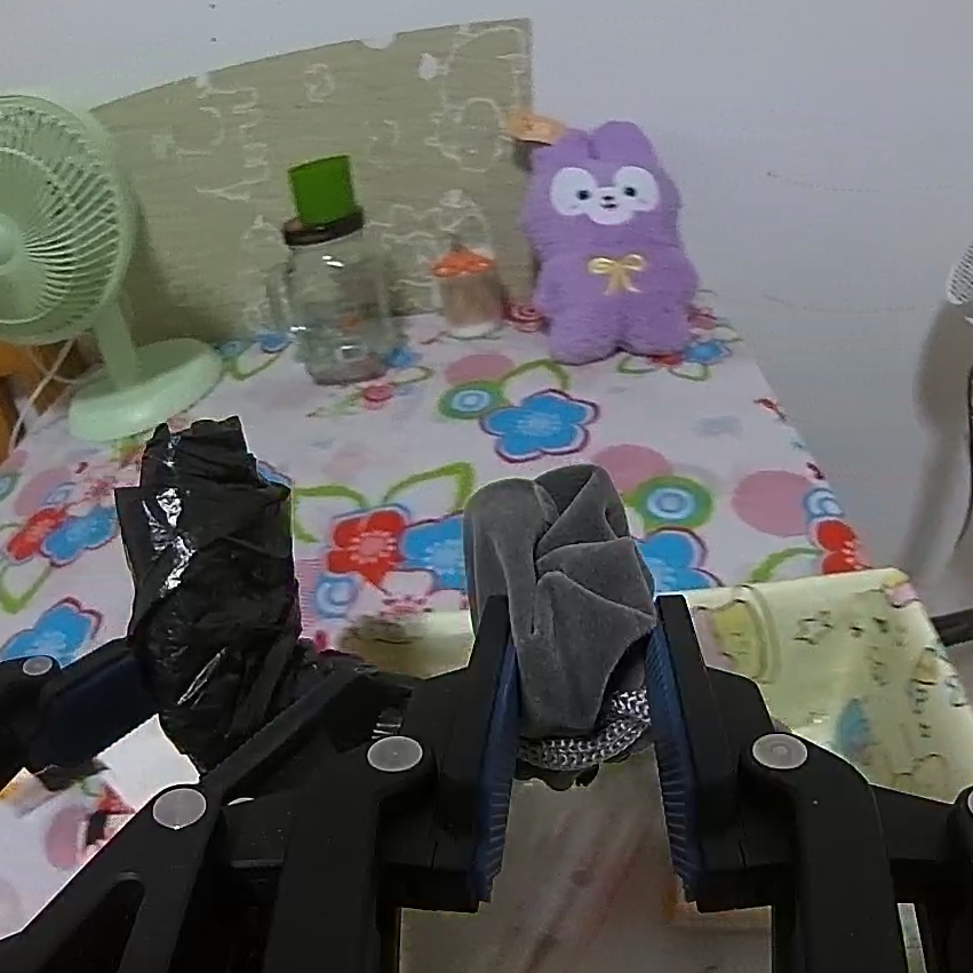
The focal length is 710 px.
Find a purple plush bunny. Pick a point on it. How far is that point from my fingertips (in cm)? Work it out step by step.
Where the fingertips would meet: at (587, 634), depth ≈ 12.9 cm
Purple plush bunny: at (616, 284), depth ≈ 55.4 cm
Forward = object depth - fingertip depth = 55.4 - 12.9 = 42.5 cm
Right of the fingertips ≈ 2.7 cm
Down from the fingertips ≈ -16.2 cm
Distance = √(forward² + right² + down²) = √(42.5² + 2.7² + (-16.2)²) = 45.6 cm
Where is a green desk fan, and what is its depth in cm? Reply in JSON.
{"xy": [25, 216], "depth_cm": 38.0}
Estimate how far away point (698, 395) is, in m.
0.526
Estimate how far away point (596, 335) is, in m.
0.565
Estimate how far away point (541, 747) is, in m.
0.113
